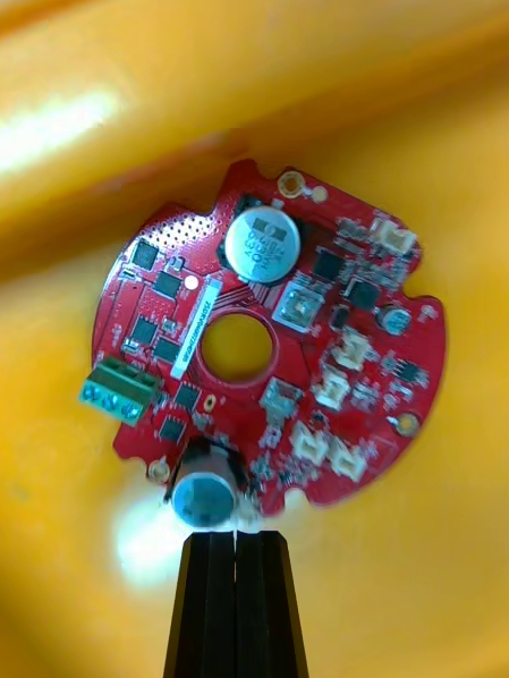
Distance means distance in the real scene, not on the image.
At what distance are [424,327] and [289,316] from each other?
1.34 inches

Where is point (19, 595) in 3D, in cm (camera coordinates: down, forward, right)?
(8.4, 14.2, -7.7)

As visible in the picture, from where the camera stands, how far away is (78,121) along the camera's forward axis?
0.099 meters

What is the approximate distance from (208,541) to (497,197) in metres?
0.113

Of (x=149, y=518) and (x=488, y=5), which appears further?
(x=149, y=518)

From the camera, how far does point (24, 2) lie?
0.297 ft

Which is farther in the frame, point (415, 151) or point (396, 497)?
point (396, 497)

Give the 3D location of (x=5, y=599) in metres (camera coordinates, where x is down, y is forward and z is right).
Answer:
(0.085, 0.141, -0.081)

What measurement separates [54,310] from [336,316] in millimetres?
72

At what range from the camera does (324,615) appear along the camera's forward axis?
16.3 cm

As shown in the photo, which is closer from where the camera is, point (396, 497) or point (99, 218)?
point (99, 218)

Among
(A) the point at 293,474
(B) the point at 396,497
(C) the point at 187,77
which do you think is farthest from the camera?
(B) the point at 396,497

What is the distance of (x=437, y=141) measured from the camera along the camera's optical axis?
0.113 m

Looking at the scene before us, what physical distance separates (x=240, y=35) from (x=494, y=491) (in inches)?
6.21

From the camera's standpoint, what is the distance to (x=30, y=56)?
9.4 cm

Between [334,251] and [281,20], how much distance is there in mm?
53

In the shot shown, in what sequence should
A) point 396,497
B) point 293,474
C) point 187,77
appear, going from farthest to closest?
point 396,497, point 293,474, point 187,77

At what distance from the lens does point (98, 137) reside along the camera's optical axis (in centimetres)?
10.1

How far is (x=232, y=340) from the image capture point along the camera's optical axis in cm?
11.6

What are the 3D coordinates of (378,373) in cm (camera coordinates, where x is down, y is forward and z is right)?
(0.9, 11.5, 3.1)

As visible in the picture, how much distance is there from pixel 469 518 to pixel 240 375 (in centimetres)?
10.2

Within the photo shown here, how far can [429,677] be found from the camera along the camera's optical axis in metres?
0.184

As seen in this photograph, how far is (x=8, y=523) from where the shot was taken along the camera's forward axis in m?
0.132
